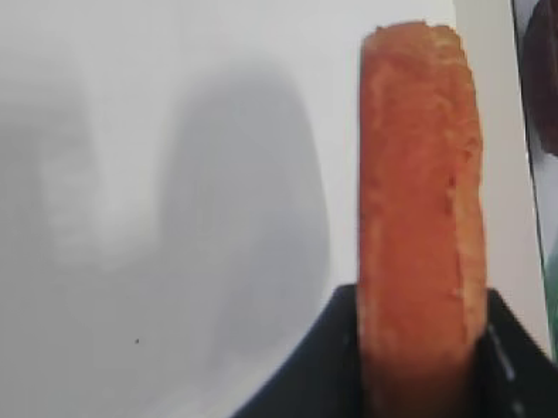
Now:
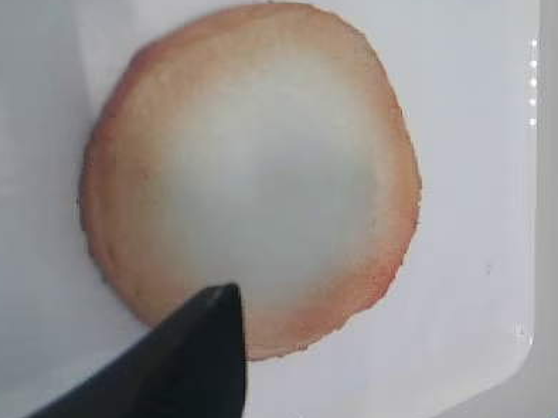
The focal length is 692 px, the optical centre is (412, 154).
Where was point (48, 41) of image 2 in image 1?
[14, 191]
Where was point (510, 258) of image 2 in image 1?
hidden
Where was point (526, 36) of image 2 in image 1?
hidden
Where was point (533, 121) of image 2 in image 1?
hidden
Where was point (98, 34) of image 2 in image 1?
[59, 180]
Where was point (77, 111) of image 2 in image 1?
[42, 250]
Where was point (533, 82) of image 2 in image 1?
hidden
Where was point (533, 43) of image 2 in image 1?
hidden
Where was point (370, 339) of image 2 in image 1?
out of view
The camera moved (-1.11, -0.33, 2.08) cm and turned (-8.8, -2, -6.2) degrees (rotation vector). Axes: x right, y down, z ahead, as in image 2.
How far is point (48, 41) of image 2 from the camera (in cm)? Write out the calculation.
Match in image 1: (14, 191)
Lens distortion: small
With the camera's turn undone = (14, 191) rotated by (8.8, 2, 6.2) degrees = (46, 43)
Shift in x = 46 − 48 = -2 px, too small to triangulate
Estimated depth ≈ 15.6 cm
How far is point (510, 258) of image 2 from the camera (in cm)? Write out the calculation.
Match in image 1: hidden, so can't triangulate
Estimated depth ≈ 26.6 cm
